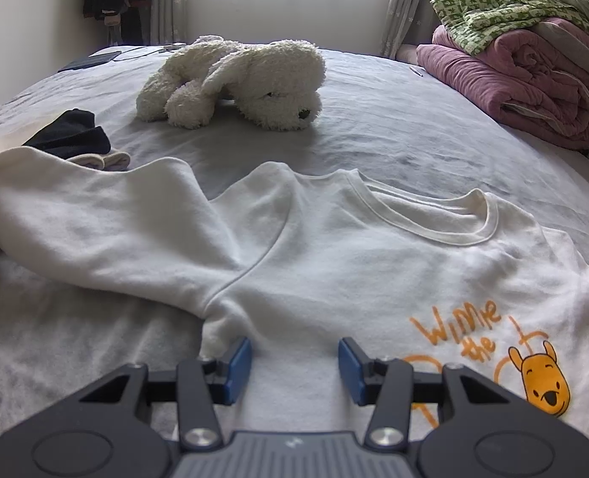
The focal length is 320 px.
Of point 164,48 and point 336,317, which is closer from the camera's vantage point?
point 336,317

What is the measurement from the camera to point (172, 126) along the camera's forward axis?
14.58 inches

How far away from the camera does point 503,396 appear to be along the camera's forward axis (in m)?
0.065

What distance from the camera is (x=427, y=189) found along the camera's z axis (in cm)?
31.0

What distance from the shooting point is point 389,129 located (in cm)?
43.2

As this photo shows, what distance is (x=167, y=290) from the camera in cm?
16.5

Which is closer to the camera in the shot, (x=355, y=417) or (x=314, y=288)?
(x=355, y=417)

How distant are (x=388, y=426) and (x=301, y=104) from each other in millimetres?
382

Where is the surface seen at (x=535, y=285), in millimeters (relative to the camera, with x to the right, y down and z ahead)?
(203, 34, 208)

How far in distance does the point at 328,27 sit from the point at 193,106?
6.725 feet

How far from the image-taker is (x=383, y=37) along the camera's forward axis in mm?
1785

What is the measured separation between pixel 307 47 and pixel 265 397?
388 mm

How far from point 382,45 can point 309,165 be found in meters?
2.059

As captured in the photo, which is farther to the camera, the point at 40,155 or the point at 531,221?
the point at 531,221

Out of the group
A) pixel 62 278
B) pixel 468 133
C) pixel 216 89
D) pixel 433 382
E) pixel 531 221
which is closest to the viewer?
pixel 433 382

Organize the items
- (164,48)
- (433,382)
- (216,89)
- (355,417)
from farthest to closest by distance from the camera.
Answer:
(164,48) → (216,89) → (355,417) → (433,382)

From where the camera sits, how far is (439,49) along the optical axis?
91.3 centimetres

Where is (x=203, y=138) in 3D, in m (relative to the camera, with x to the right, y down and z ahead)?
(-0.105, -0.118, 0.345)

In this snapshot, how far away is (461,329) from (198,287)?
160mm

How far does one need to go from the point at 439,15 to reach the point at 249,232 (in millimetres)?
1117

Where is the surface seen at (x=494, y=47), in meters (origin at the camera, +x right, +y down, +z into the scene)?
(0.527, -0.531, 0.608)

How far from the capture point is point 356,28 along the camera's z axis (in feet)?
6.057

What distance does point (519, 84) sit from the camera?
614 millimetres
